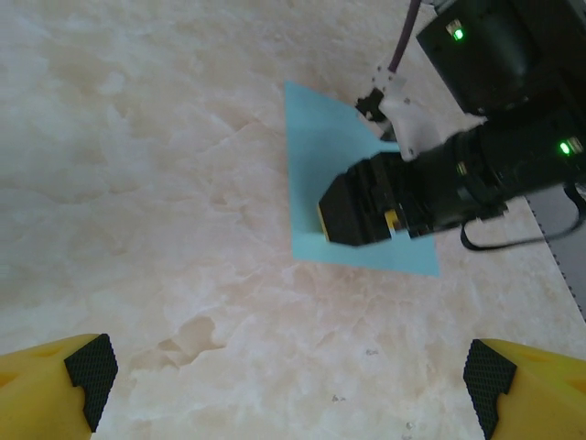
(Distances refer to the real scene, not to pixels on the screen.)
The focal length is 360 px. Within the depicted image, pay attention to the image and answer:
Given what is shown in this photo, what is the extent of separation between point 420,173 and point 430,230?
0.042 meters

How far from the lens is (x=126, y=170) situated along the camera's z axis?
0.862 feet

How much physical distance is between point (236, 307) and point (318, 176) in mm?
158

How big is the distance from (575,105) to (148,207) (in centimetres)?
26.5

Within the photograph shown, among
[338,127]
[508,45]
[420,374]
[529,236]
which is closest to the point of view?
[508,45]

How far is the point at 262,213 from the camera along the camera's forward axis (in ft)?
1.024

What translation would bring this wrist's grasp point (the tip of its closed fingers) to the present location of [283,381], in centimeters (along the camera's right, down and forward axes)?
(-0.4, 8.5, 17.6)

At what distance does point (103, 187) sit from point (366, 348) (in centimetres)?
25.1

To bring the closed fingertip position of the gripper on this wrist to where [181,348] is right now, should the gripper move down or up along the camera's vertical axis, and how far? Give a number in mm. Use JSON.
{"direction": "down", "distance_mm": 50}

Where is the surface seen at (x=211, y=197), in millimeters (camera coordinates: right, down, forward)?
(-61, -21, 291)

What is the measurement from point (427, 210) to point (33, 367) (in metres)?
0.241

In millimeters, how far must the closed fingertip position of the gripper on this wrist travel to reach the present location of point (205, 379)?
174

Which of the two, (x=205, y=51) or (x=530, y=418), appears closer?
(x=530, y=418)

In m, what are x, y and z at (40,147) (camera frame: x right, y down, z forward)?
(-0.165, -0.051, 0.238)

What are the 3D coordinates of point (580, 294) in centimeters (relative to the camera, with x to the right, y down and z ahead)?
(50.8, 12.3, 61.5)

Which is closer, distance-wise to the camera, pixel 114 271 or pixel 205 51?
pixel 114 271

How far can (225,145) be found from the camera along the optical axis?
12.47 inches

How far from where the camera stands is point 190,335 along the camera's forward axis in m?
0.247

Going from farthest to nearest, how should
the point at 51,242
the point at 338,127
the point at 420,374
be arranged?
1. the point at 338,127
2. the point at 420,374
3. the point at 51,242

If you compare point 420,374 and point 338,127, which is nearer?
point 420,374

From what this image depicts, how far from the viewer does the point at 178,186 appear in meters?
0.280

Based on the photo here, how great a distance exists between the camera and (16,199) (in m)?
0.221

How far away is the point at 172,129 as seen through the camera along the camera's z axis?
0.965ft

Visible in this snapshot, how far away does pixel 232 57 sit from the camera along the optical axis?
35.6 cm

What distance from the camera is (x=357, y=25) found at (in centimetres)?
50.2

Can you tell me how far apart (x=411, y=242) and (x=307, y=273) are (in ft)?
0.494

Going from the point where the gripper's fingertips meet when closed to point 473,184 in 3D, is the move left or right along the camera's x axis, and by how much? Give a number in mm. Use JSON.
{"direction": "right", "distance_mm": 117}
